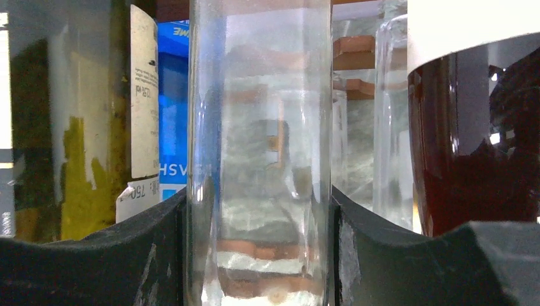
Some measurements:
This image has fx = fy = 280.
Question: Given the blue label near column 172, row 95 and the green bottle near column 77, row 127, return the one farther from the camera.
Answer: blue label

Question: Quick one: depth of the dark red bottle near column 474, row 140 in centimeters? Digits only.
Answer: 8.4

Question: How far back from the lens is the surface at column 302, row 95 in centimeters? Digits only.
Answer: 9.6

Question: Is the surface at column 142, row 178 nearer the camera than the surface at column 301, row 242, or is it the reverse?
Answer: surface at column 301, row 242

Question: Looking at this photo, what's the depth of the surface at column 404, row 72 in centimeters? Digits only.
Answer: 19.3

Question: Would the surface at column 98, row 44 be more than 9 cm from the camera in this shot? Return a boolean.
Answer: True

